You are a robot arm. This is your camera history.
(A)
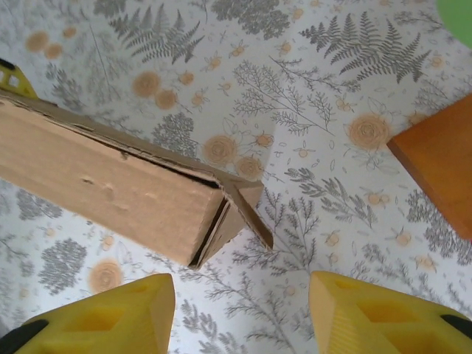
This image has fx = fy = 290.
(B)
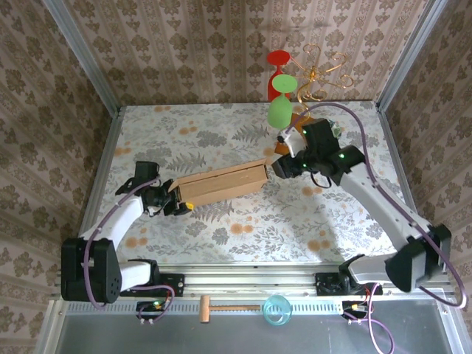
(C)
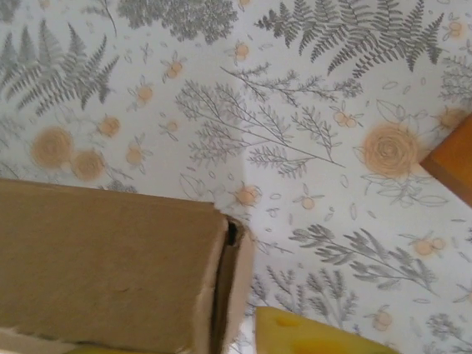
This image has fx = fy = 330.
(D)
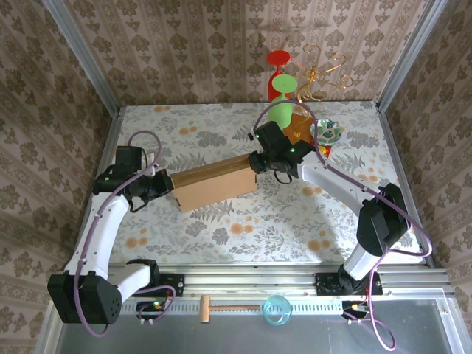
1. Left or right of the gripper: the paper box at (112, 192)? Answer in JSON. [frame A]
{"result": "left"}
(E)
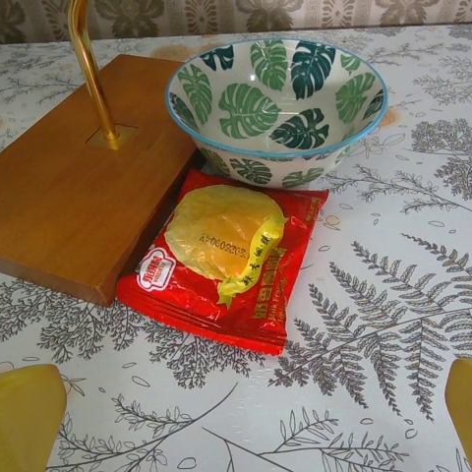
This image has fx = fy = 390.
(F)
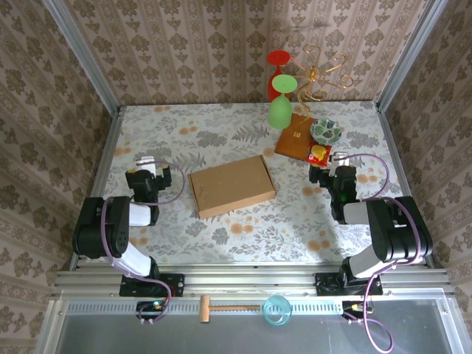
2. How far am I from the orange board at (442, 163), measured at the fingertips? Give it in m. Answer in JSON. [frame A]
{"result_m": 0.286}
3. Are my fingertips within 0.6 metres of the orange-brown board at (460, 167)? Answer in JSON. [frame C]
{"result": true}
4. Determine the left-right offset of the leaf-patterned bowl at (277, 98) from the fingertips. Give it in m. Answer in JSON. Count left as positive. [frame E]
{"left_m": -0.019}
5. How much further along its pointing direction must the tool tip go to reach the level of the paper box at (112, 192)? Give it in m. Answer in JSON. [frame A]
{"result_m": 0.077}
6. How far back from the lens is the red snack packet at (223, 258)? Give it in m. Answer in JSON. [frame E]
{"result_m": 0.184}
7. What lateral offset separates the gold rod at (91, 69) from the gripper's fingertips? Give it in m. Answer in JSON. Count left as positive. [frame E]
{"left_m": 0.090}
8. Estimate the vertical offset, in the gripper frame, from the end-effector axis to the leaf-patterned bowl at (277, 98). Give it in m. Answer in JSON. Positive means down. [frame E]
{"down_m": -0.045}
